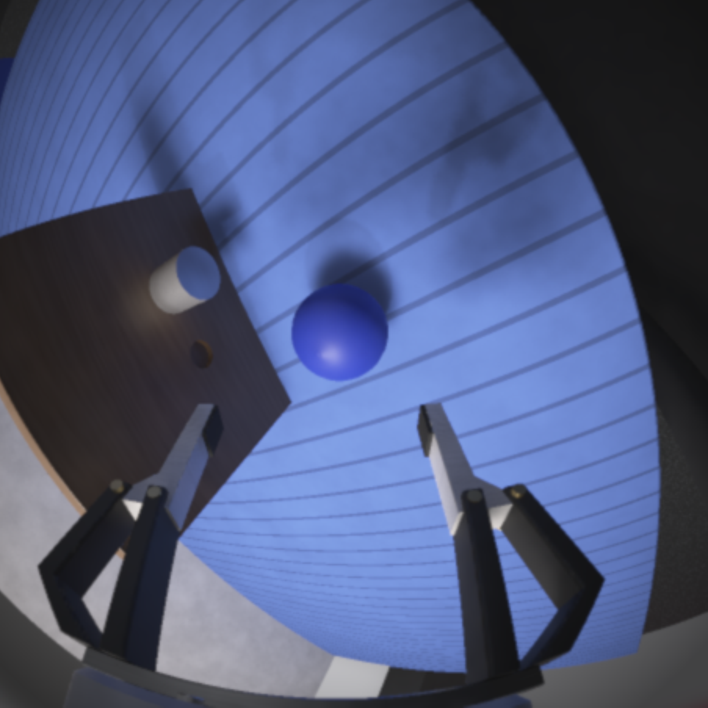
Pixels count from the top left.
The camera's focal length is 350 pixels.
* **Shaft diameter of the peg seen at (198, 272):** 33mm
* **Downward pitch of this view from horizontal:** 55 degrees
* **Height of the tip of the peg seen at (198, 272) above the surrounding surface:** 31mm
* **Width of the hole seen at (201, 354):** 19mm
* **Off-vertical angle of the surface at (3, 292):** 0 degrees
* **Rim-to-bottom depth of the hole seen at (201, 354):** 5mm
